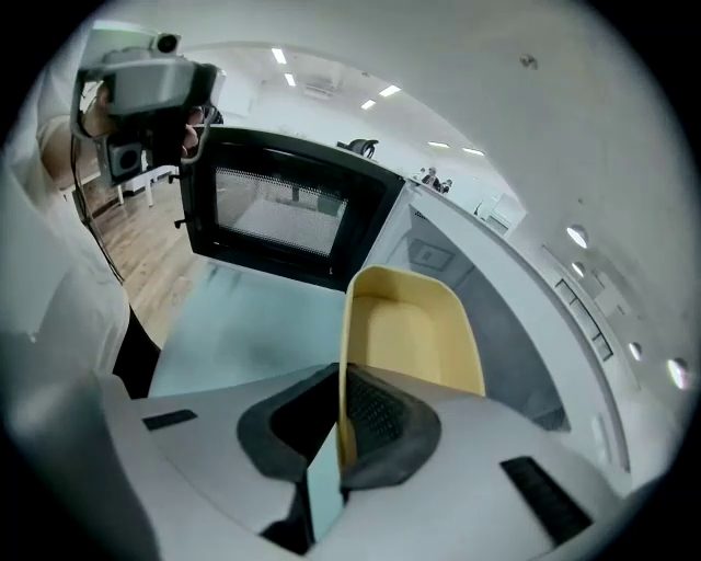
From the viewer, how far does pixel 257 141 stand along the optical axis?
16.0 centimetres

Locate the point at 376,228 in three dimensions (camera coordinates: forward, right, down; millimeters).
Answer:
(253, 42, -84)

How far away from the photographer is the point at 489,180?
357.7 centimetres

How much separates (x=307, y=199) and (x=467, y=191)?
609.9 centimetres

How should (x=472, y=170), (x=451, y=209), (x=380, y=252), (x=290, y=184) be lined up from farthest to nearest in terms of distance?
(x=472, y=170)
(x=380, y=252)
(x=290, y=184)
(x=451, y=209)

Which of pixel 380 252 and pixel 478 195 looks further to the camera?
pixel 478 195

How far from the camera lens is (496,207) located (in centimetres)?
358.9

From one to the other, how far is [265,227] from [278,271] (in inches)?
3.54

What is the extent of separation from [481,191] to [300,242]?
6.017m

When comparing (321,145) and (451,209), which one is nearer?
(451,209)

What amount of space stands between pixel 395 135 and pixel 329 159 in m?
6.107

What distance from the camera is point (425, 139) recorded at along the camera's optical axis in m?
4.119

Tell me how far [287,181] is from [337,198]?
7.7 cm

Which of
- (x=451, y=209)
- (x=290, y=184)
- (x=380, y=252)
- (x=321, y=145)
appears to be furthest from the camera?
(x=380, y=252)

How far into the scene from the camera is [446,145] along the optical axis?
372.5 cm

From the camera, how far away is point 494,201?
358.1 cm

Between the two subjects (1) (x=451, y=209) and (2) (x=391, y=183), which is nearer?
(1) (x=451, y=209)

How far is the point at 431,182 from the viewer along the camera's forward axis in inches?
142.54

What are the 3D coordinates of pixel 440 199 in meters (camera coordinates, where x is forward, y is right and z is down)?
(0.154, 0.098, -0.088)

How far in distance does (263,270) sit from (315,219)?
151 mm

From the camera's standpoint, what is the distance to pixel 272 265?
11.92 inches

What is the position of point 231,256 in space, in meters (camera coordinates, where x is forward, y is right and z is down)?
(0.285, -0.233, -0.048)

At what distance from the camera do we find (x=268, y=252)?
0.288 metres
